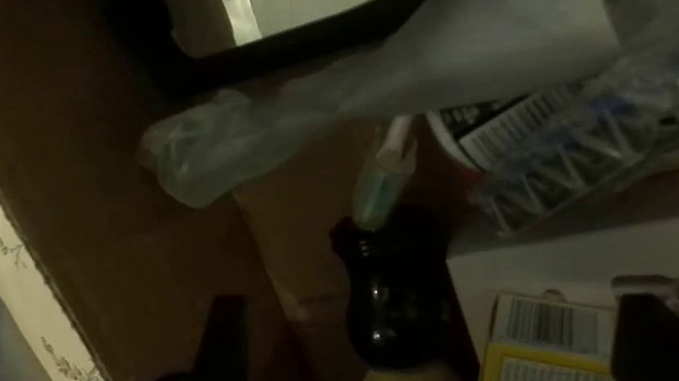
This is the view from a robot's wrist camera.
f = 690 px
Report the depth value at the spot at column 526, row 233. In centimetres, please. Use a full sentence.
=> In this image, the depth of the spot at column 526, row 233 is roughly 20.1 centimetres.
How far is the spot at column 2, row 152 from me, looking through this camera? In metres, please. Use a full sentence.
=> The estimated depth of the spot at column 2, row 152 from the camera is 0.169 metres.
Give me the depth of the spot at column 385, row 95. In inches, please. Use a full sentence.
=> The spot at column 385, row 95 lies at roughly 6.6 inches from the camera.
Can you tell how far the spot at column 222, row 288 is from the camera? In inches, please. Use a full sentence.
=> The range from the camera to the spot at column 222, row 288 is 9.5 inches.
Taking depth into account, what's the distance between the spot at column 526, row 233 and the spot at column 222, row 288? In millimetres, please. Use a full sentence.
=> The spot at column 526, row 233 and the spot at column 222, row 288 are 106 millimetres apart.
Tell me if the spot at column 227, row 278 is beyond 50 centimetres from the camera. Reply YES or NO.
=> NO.
